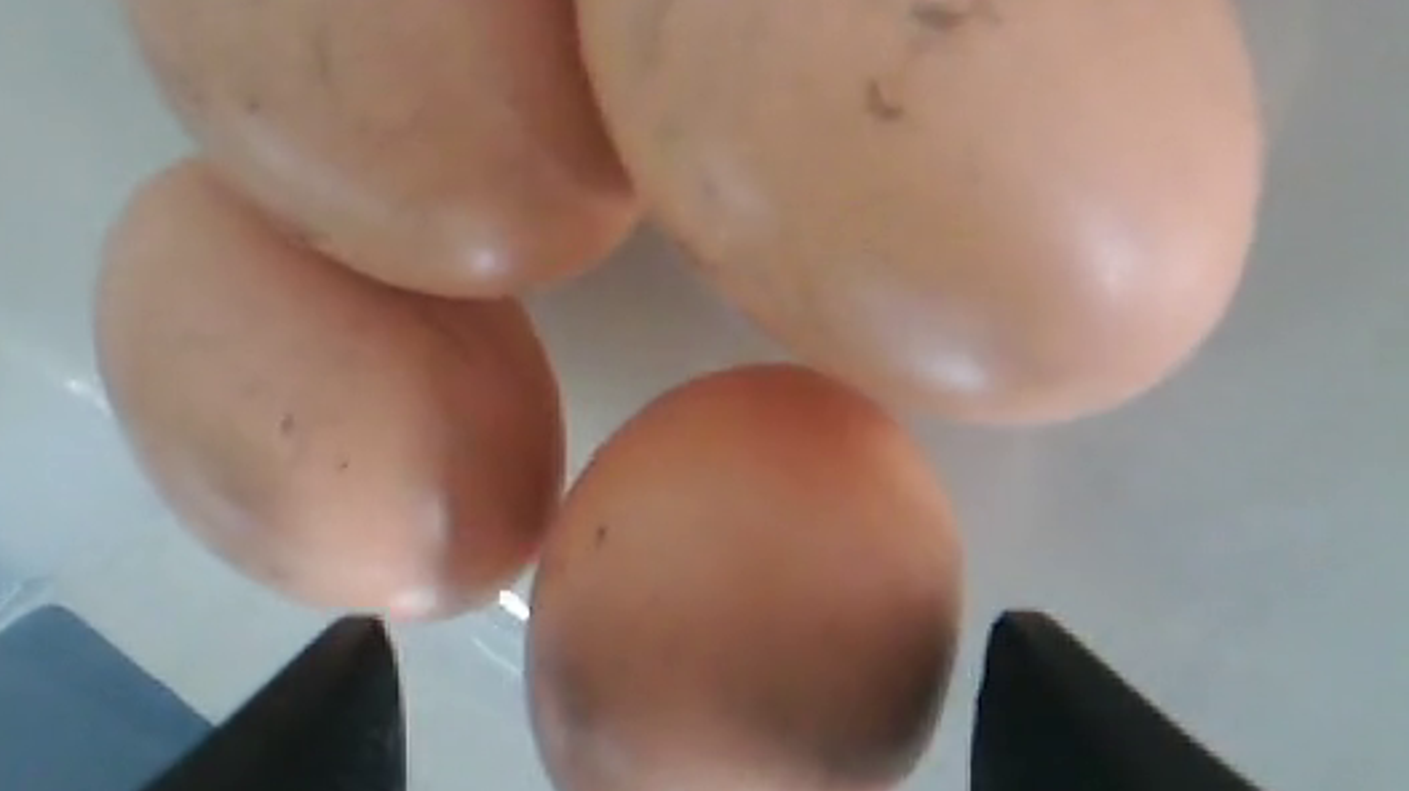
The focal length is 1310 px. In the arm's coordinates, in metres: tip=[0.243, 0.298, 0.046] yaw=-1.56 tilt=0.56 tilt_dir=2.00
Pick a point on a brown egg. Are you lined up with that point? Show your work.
Brown egg: at (752, 575)
Going straight down, the gripper lands at: (679, 710)
Gap right in the image ≈ 0.005 m
Gap up in the image ≈ 0.016 m
Image right, in the arm's axes = (cos(yaw), sin(yaw)) = (cos(-1.56), sin(-1.56)) = (0.011, -1.000)
Image up, in the arm's axes = (-sin(yaw), cos(yaw)) = (1.000, 0.011)
Move = gap right × image right + gap up × image up = 0.005 × (0.011, -1.000) + 0.016 × (1.000, 0.011) = (0.016, -0.005) m
Goal = tip + move = (0.243, 0.298) + (0.016, -0.005) = (0.259, 0.293) m
Distance to move = √(0.016² + (-0.005)²) = 0.017 m
Lined up (within 0.02 m)? 0.017 < 0.02, so yes
